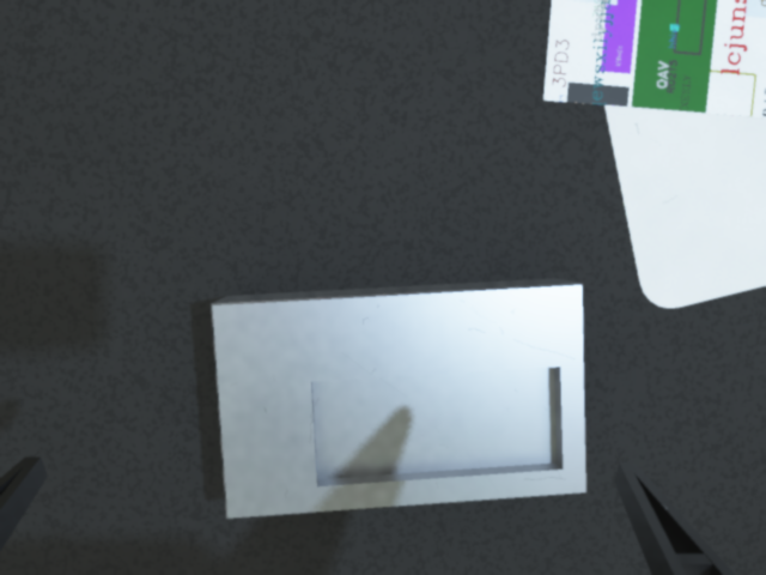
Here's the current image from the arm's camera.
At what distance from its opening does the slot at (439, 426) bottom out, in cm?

0.5

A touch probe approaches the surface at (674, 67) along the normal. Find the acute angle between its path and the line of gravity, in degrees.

0

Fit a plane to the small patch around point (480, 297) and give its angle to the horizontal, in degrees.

1

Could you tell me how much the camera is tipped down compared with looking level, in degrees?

84

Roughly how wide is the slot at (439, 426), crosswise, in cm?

3.0

